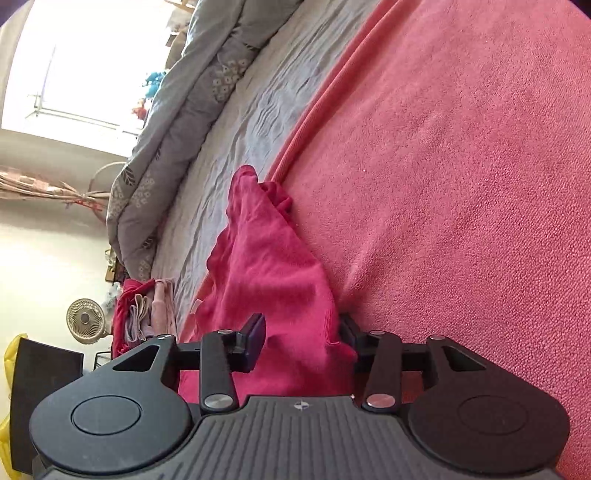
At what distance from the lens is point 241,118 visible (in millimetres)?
454

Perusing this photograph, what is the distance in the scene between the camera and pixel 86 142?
1793mm

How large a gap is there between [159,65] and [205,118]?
87.17 inches

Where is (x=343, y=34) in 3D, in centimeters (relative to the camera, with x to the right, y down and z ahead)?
(5.1, -26.6, 25.4)

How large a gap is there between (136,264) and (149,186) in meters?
0.34

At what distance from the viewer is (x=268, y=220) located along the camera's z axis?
0.702ft

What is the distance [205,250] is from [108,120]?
283.3cm

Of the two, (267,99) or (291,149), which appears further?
(267,99)

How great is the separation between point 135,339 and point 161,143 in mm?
551

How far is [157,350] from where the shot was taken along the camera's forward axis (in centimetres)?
8.0

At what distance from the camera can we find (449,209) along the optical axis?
11.9 centimetres

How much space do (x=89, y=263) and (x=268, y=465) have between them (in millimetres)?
2589

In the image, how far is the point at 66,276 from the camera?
1.63 meters

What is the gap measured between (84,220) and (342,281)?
2.90 metres

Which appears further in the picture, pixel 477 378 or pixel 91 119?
pixel 91 119

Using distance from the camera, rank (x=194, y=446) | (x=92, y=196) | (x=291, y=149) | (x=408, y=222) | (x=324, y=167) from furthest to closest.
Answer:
(x=92, y=196) > (x=291, y=149) > (x=324, y=167) > (x=408, y=222) > (x=194, y=446)

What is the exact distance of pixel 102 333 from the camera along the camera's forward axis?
1.26 meters

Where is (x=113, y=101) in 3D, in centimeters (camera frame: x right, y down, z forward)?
(-188.4, -153.9, 199.0)

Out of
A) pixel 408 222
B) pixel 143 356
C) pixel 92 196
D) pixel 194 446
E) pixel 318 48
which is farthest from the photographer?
pixel 92 196

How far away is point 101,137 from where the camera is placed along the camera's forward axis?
1955 mm

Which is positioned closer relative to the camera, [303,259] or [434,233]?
[434,233]

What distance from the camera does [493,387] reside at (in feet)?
0.17

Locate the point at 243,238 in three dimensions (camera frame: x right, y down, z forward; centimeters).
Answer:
(-4.7, -1.3, 22.4)
